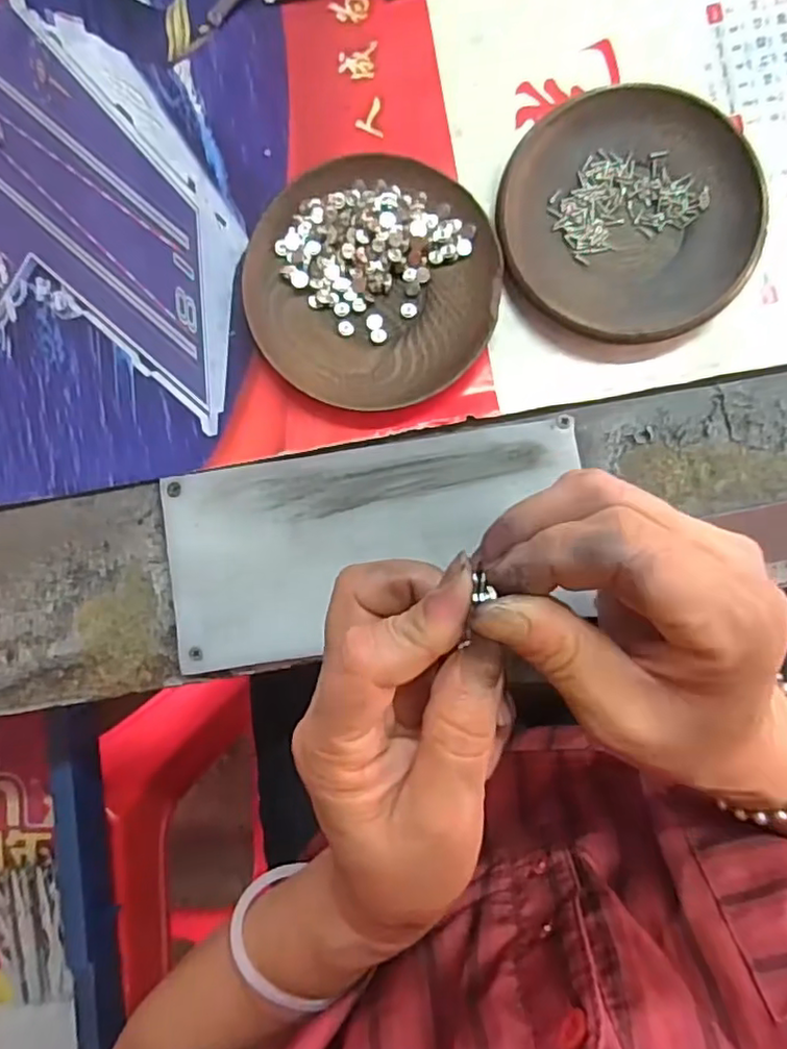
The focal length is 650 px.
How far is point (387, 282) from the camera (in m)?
0.30
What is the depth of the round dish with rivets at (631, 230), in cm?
29.8
